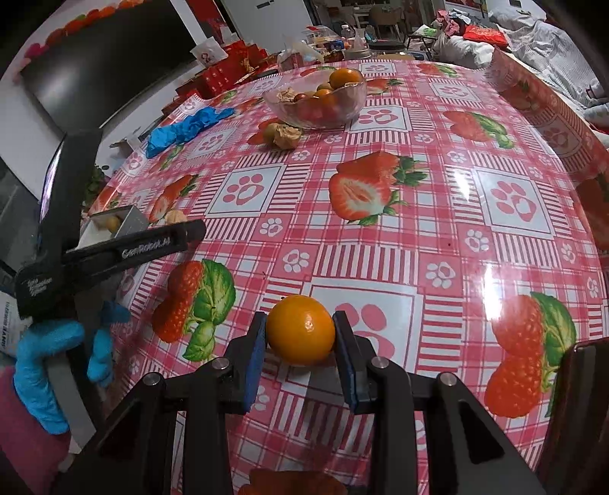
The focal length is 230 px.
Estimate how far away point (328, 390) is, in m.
0.113
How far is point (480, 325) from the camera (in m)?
0.101
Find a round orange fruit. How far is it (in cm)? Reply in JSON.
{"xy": [300, 329], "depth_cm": 9.5}
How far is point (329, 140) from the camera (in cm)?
22.8
